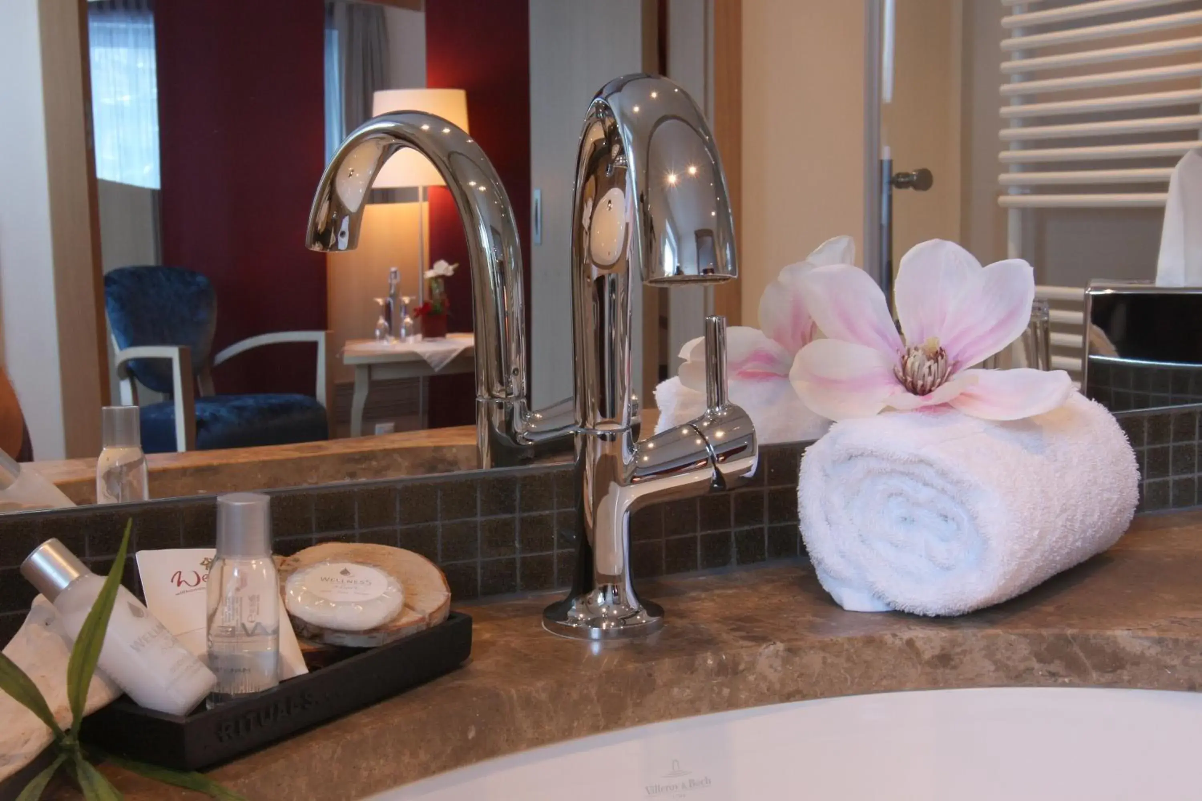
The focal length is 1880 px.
Could you estimate how far the white toiletry bottle located at (x=244, y=598) is from the camera? Answer in m.
=> Its depth is about 0.990 m.
What's the range from the camera to the wooden soap dish slice? Answer in m.
=> It's 1.134 m away.
Estimate how far from the lens the white rolled towel located at (x=962, y=503) is. Answer in m.
=> The white rolled towel located at (x=962, y=503) sits about 1.186 m away.
What is the depth value of the dark wooden tray? Answer in m.
=> Looks like 0.992 m.
